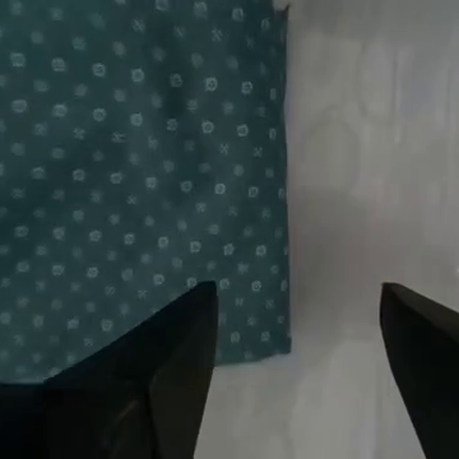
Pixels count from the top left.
teleop check: sideways distance from claw to the teal cloth located at (73, 128), in cm? Round it. Answer: left: 8
As viewed from the wrist camera, by how much is the teal cloth located at (73, 128) above or below the gripper's line, in cm? Round it. Answer: up: 4
depth of the teal cloth located at (73, 128)
Answer in cm. Round it. Leave out the unit. Answer: 15
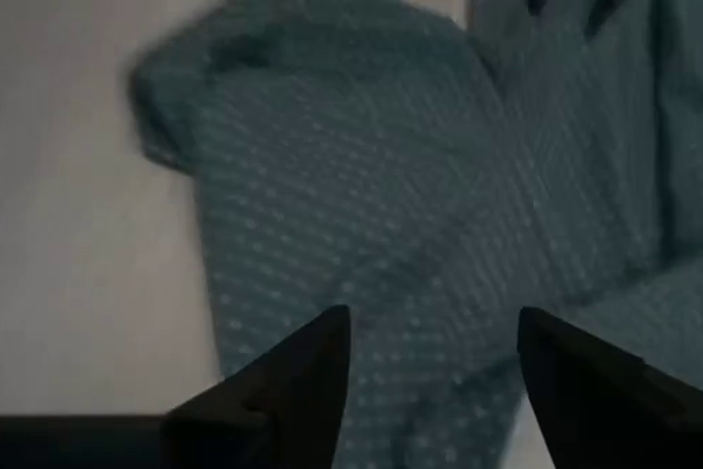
teleop check: sideways distance from claw to the teal cloth located at (556, 160), in cm? Round it. Answer: right: 7
As viewed from the wrist camera, by how much is the teal cloth located at (556, 160) above or below the gripper's line, in cm? Round it. Answer: up: 2
depth of the teal cloth located at (556, 160)
Answer in cm. Round it. Leave out the unit. Answer: 25
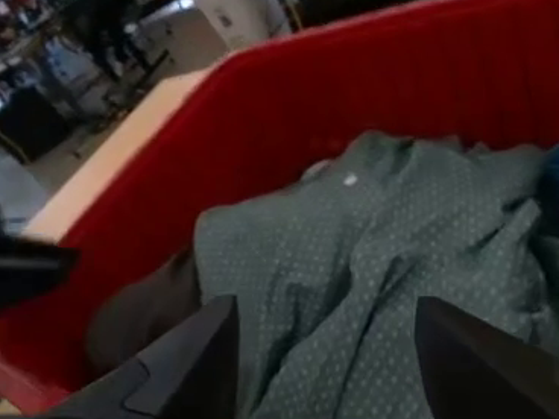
teleop check: sideways distance from claw to the teal cloth located at (406, 226), in cm? Round it. Answer: right: 8
depth of the teal cloth located at (406, 226)
Answer in cm. Round it. Leave out the unit. Answer: 36
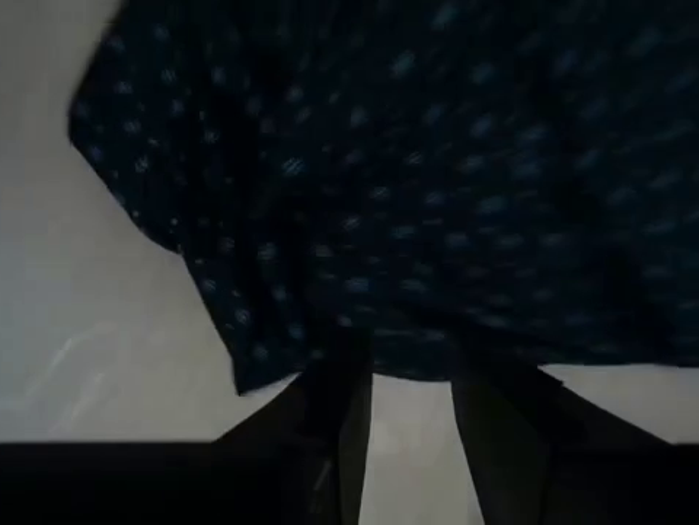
teleop check: sideways distance from claw to the cloth located at (527, 175), in cm? Round it. Answer: right: 5
depth of the cloth located at (527, 175)
Answer in cm. Round it. Leave out the unit. Answer: 19
